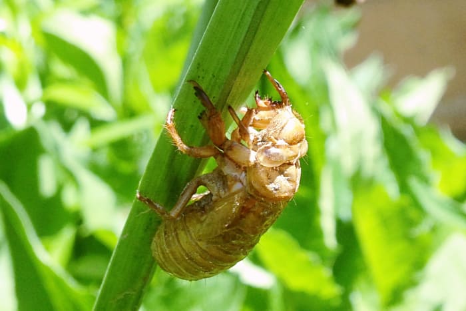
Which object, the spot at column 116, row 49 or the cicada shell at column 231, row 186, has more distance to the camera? The spot at column 116, row 49.
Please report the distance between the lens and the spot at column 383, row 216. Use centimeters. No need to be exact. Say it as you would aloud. Fourteen centimetres.
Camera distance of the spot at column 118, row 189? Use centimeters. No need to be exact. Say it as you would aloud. Fifteen centimetres.
